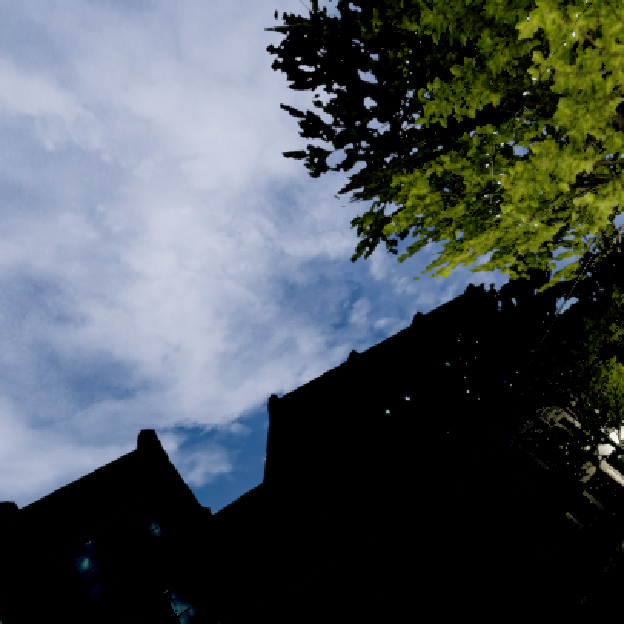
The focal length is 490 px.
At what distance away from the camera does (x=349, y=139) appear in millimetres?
8119

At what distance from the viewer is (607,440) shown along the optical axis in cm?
1791

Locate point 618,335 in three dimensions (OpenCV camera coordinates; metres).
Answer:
(15.20, 1.20, 23.68)

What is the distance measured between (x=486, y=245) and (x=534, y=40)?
254cm

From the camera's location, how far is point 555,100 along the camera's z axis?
208 inches

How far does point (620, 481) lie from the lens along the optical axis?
68.9ft

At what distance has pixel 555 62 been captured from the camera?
14.8 feet

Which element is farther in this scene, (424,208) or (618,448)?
(618,448)

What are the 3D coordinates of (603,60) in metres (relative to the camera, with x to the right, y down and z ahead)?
(2.70, -2.31, 4.49)

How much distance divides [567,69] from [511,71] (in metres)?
0.79

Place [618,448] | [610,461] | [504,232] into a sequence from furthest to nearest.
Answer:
[610,461] > [618,448] > [504,232]

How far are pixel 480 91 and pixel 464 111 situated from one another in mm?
246

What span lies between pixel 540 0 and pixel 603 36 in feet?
2.19

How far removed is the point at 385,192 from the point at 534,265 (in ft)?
8.24

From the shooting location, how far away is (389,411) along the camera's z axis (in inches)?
916

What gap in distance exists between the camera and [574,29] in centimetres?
443

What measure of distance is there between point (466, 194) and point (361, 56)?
2939 mm

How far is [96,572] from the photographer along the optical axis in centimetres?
1627

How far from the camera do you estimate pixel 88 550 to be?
55.0ft

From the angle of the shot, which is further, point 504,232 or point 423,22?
point 504,232

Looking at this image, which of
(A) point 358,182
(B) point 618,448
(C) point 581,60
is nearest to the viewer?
(C) point 581,60

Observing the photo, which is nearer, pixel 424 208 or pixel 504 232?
pixel 424 208

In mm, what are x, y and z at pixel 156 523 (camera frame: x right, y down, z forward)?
(-5542, 7595, 17691)
